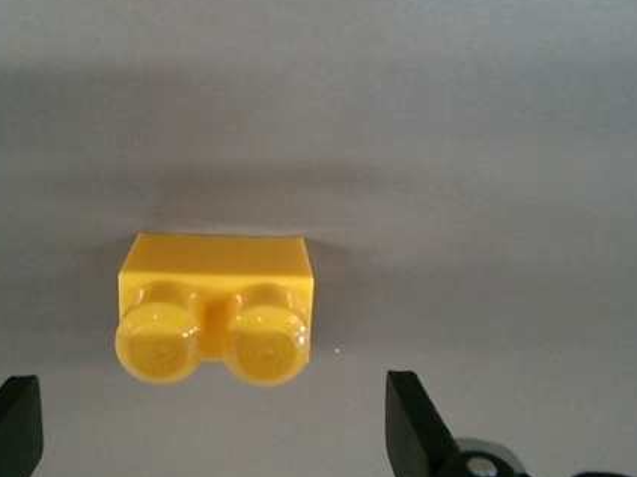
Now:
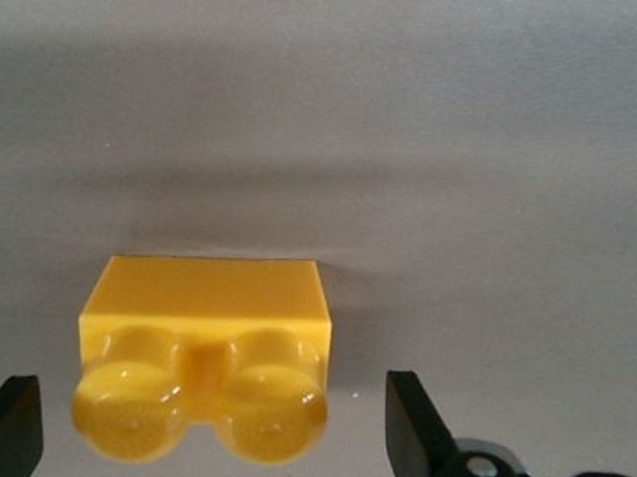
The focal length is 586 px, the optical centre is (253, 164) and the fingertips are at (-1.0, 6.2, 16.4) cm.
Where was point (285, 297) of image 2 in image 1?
[278, 261]
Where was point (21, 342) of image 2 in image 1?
[65, 303]
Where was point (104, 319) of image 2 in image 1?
[138, 276]
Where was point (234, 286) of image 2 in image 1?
[237, 254]
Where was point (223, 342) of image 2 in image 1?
[230, 293]
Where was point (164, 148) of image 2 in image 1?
[182, 146]
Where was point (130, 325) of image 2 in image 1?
[158, 281]
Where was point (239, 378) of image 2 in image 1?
[242, 317]
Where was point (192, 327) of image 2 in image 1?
[205, 282]
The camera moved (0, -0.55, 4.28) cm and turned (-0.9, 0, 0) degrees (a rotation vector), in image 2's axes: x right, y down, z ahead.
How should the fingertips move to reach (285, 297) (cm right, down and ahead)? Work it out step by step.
Match in image 1: (278, 261)
Lens distortion: small
Without the rotation = (278, 261) rotated by (0.9, 0, 0) degrees = (278, 252)
Shift in y = 252 - 297 = -45 px
Pixels from centre = 252 - 164 = 88 px
Depth = (focal length × move down - pixels from centre × move ahead) / shift = (586 × (-0.55) - 88 × 4.28) / (-45) = (-322.3 - 376.64) / (-45) = -698.94 / (-45) = 15.5 cm
Right of the camera = (x - centre x) × depth / focal length = (285 - 253) × 15.5 / 586 = 0.8 cm
Down from the camera = (y - centre y) × depth / focal length = (297 - 164) × 15.5 / 586 = 3.5 cm
Offset = (right, down, depth) - fingertips = (0.8, 3.5, 15.5) - (-1.0, 6.2, 16.4) = (1.8, -2.7, -0.9) cm
Is that point where the fingertips would close? no
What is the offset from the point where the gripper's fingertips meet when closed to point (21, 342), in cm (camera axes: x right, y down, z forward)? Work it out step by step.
Match in image 1: (65, 303)
Lens distortion: small
Without the rotation = (65, 303) rotated by (0.9, 0, 0) degrees = (66, 293)
Shift in y = 293 - 342 = -49 px
Pixels from centre = 293 - 164 = 129 px
Depth = (focal length × move down - pixels from centre × move ahead) / shift = (586 × (-0.55) - 129 × 4.28) / (-49) = (-322.3 - 552.12) / (-49) = -874.42 / (-49) = 17.8 cm
Right of the camera = (x - centre x) × depth / focal length = (21 - 253) × 17.8 / 586 = -7.0 cm
Down from the camera = (y - centre y) × depth / focal length = (342 - 164) × 17.8 / 586 = 5.4 cm
Offset = (right, down, depth) - fingertips = (-7.0, 5.4, 17.8) - (-1.0, 6.2, 16.4) = (-6.0, -0.8, 1.4) cm
Is that point where the fingertips would close? no
